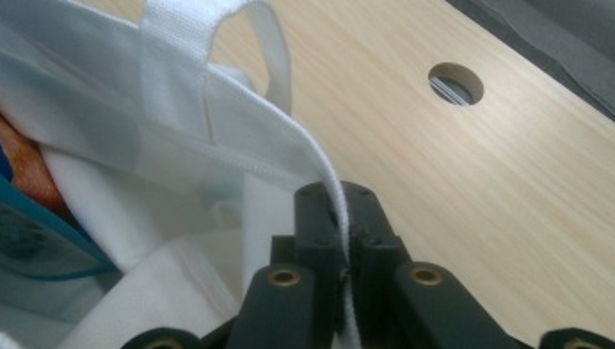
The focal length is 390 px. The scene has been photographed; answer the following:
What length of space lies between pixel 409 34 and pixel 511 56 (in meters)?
0.10

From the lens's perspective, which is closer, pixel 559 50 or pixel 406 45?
pixel 406 45

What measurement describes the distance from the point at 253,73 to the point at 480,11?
4.906 ft

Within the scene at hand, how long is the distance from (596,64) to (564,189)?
1.49 metres

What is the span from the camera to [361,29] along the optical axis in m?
0.37

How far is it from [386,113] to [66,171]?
9.16 inches

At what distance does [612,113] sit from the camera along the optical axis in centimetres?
133.2

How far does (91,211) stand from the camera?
220 millimetres

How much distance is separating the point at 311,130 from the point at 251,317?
0.25 m

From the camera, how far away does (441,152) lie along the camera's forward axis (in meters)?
0.30

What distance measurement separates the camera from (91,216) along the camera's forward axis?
0.22 meters

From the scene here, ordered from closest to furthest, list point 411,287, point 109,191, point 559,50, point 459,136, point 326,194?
1. point 411,287
2. point 326,194
3. point 109,191
4. point 459,136
5. point 559,50

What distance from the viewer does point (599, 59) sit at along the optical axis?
1.47 meters

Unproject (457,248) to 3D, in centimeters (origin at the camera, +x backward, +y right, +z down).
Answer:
(-26.6, 10.3, 5.1)

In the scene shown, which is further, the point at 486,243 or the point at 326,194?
the point at 486,243

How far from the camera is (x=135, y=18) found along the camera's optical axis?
0.34 metres

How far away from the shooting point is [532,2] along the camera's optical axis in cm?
158.7

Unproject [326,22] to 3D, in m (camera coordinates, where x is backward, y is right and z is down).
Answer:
(-0.366, 0.017, -0.142)

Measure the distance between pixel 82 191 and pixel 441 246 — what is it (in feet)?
0.76

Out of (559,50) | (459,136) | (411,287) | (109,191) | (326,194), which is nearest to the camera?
(411,287)

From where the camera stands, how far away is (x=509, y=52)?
0.38m

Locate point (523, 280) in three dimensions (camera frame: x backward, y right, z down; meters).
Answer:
(-0.260, 0.144, 0.071)

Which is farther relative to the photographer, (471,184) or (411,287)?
(471,184)
